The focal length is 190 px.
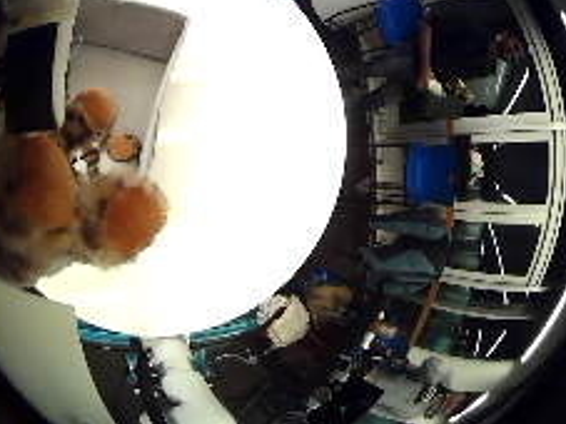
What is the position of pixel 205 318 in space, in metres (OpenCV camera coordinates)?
(-0.185, 0.276, 0.426)

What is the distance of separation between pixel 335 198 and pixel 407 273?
1.254 metres

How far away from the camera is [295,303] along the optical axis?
1310 millimetres

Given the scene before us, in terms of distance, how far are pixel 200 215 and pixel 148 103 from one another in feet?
0.807

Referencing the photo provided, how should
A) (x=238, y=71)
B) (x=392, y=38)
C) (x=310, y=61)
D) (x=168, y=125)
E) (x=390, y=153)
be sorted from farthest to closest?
(x=390, y=153)
(x=392, y=38)
(x=310, y=61)
(x=238, y=71)
(x=168, y=125)

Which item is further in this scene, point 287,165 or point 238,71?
point 287,165

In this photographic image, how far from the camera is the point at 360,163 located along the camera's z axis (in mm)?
2105

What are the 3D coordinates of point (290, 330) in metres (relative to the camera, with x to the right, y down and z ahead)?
(0.063, 0.897, 1.317)

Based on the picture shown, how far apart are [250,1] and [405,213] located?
67.91 inches

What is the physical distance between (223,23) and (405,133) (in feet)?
8.937

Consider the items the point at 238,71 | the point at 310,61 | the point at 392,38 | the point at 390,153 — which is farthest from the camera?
the point at 390,153

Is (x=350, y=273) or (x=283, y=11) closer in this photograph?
(x=283, y=11)

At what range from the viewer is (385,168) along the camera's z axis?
8.010 feet

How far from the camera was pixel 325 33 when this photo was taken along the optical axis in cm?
140.0

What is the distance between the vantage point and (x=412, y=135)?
6.879 feet

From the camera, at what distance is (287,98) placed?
439mm

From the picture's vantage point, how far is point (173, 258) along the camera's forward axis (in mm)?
352

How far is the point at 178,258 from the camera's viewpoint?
35.9 cm

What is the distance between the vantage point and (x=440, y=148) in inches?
45.85

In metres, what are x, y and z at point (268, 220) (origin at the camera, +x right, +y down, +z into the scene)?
(-0.038, 0.023, 0.482)

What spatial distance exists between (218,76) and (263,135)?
178 mm

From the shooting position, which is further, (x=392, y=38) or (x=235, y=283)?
(x=392, y=38)

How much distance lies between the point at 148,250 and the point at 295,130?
18.15 inches
